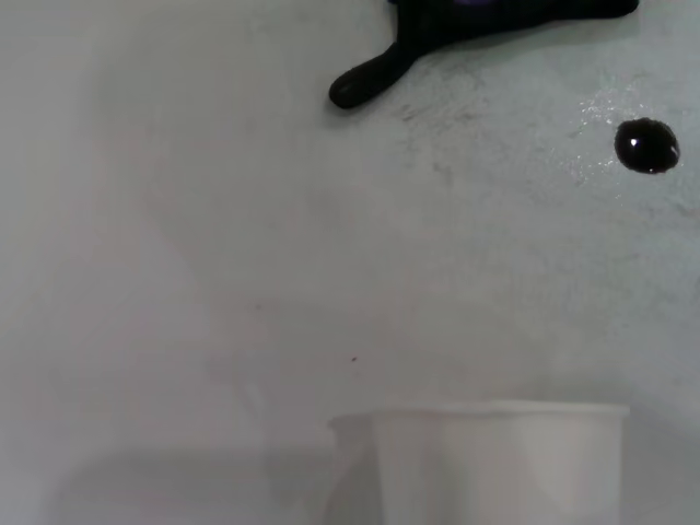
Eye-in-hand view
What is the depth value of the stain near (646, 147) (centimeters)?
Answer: 26.6
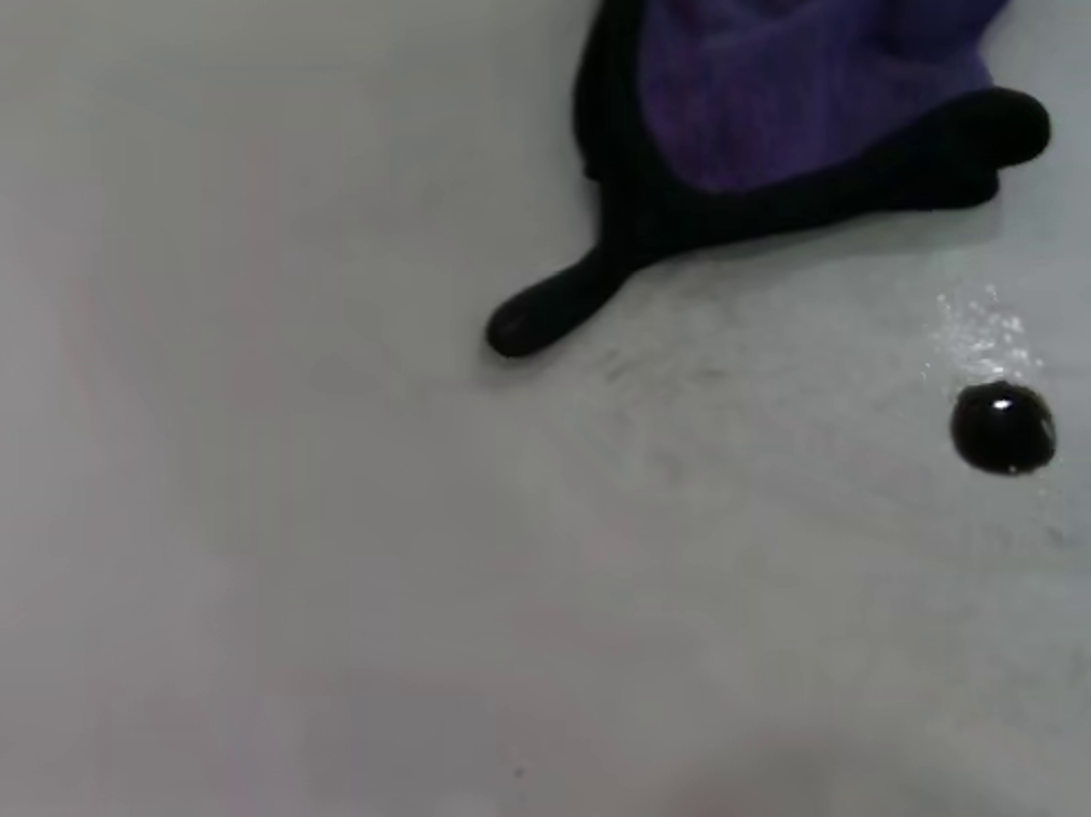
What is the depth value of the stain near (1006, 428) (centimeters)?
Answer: 33.0
